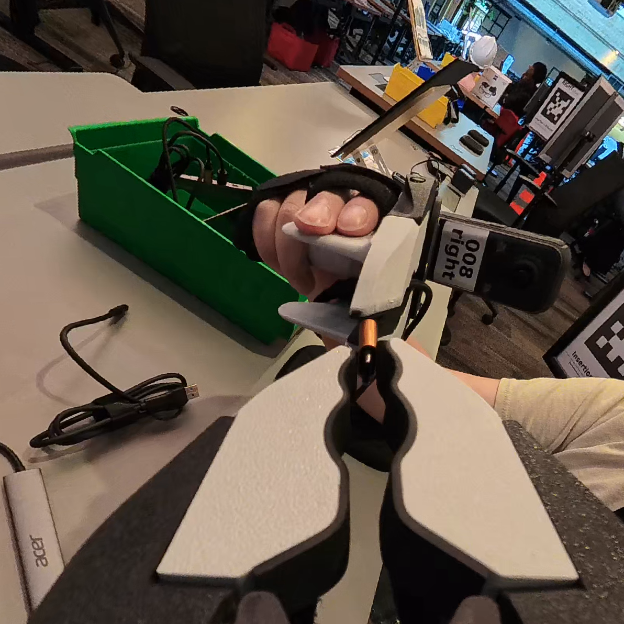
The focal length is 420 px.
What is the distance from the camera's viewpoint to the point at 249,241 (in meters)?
0.263

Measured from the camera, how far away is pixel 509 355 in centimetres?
240.0

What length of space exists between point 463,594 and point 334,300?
0.587ft

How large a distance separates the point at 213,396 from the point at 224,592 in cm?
39.8

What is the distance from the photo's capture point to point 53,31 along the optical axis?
8.881ft

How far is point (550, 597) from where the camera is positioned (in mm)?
51

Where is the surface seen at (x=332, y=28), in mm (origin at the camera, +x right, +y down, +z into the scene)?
(300, -3132, 5353)

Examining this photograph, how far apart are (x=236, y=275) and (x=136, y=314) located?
0.112 meters

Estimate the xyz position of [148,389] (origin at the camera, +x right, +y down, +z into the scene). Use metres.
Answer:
(-0.143, 0.073, 0.398)

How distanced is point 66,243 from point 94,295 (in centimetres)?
8.1

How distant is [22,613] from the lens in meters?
0.262

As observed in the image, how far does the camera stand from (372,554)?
0.372 metres

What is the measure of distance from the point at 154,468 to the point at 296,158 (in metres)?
0.907

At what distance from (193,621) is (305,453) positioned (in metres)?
0.035

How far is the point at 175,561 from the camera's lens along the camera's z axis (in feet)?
0.208

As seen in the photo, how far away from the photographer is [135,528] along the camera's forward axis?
70 mm

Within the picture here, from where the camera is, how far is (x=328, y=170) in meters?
0.236

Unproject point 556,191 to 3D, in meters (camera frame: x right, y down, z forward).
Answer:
(1.280, -0.613, 2.144)
